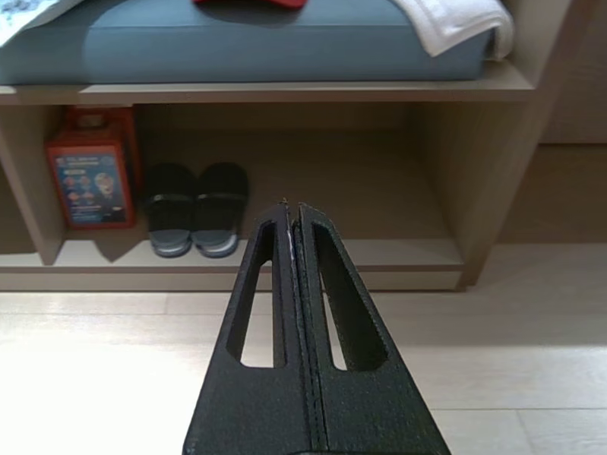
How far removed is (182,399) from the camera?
800 millimetres

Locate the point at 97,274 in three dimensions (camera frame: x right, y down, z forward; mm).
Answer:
(-399, 90, 920)

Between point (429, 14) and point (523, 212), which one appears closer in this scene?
point (429, 14)

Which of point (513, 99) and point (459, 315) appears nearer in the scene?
point (513, 99)

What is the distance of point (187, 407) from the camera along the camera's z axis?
31.16 inches

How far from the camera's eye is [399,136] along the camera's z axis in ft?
4.262

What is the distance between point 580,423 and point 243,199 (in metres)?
0.712

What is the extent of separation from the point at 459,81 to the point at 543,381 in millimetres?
528

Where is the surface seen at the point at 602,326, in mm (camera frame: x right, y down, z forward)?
(553, 185, 983)

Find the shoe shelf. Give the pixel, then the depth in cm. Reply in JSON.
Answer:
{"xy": [368, 255], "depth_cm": 97.6}

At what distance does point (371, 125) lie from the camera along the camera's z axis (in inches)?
51.74

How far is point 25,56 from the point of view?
0.655 m

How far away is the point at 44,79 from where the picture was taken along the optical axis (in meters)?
0.679

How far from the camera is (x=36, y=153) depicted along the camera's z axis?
0.827 metres

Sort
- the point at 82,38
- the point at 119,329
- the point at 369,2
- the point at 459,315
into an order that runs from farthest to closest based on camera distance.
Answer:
the point at 459,315 > the point at 119,329 > the point at 369,2 > the point at 82,38

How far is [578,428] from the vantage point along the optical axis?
2.707 feet

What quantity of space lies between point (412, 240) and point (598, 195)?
1.845ft

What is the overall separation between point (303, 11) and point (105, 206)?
527mm
